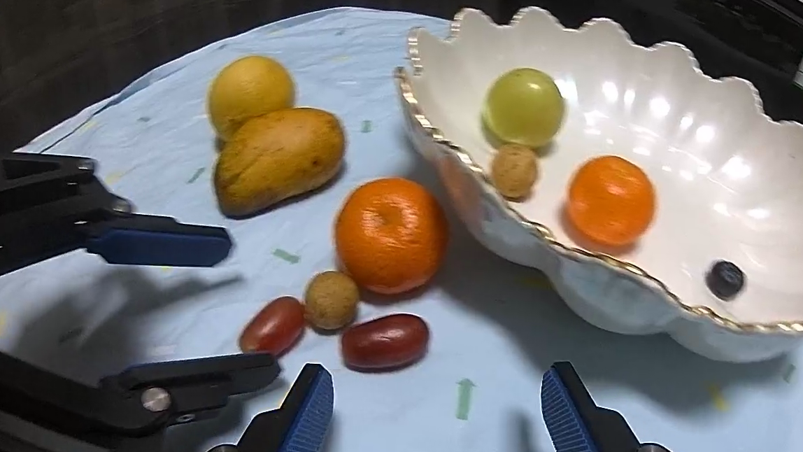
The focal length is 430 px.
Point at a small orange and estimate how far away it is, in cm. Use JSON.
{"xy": [389, 232], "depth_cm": 15.9}
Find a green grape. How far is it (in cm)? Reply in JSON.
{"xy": [525, 106], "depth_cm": 22.2}
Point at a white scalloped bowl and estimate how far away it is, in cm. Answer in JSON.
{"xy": [743, 191], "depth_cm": 24.2}
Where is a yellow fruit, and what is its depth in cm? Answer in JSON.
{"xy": [253, 87], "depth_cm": 20.7}
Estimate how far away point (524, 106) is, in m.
0.22
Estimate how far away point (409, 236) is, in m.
0.16
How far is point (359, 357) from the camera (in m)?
0.15
